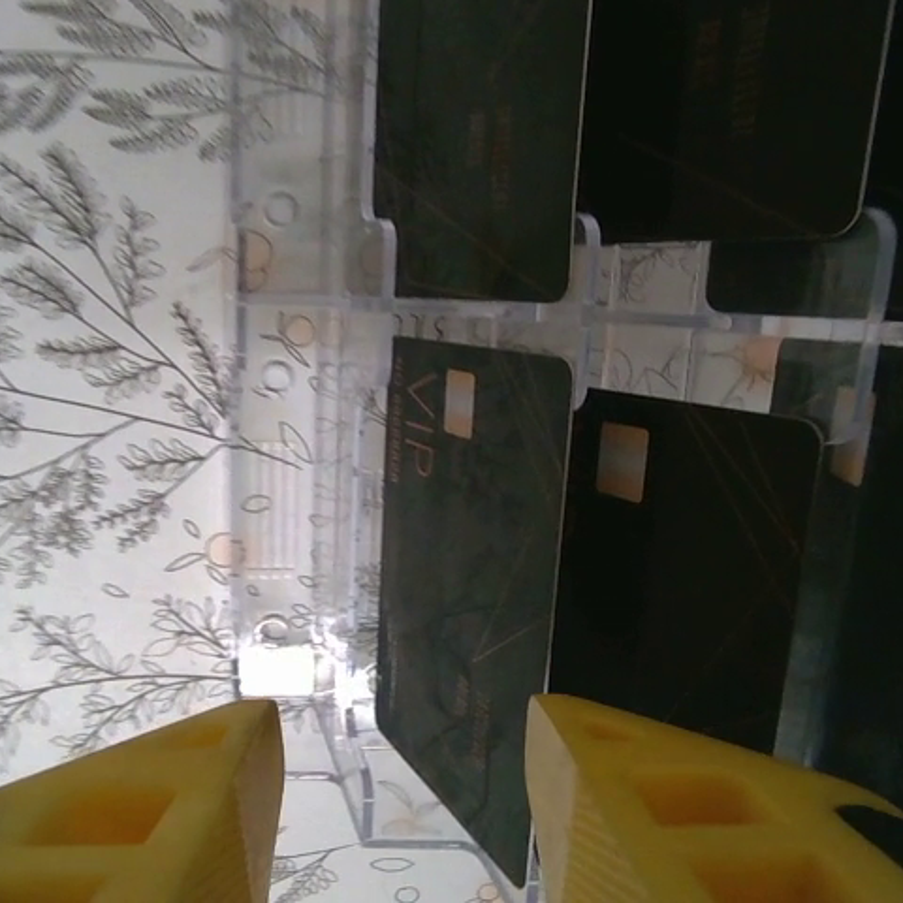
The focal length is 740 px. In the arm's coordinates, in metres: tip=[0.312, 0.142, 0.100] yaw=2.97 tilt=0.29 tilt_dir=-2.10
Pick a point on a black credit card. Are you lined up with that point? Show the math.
Black credit card: at (732, 108)
Where the gripper would land: (372, 581)
Error right in the picture ≈ 0.042 m
Error up in the picture ≈ 0.076 m
Picture right, in the arm's axes = (cos(yaw), sin(yaw)) = (cos(2.97), sin(2.97)) = (-0.985, 0.171)
Picture up, in the arm's axes = (-sin(yaw), cos(yaw)) = (-0.171, -0.985)
Move = error right · picture right + error up · picture up = 0.042 · (-0.985, 0.171) + 0.076 · (-0.171, -0.985) = (-0.054, -0.068) m
Target = tip + move = (0.312, 0.142) + (-0.054, -0.068) = (0.258, 0.074) m
Length of the move = √((-0.054)² + (-0.068)²) = 0.087 m
Lined up (within 0.02 m)? 0.087 ≥ 0.02, so no
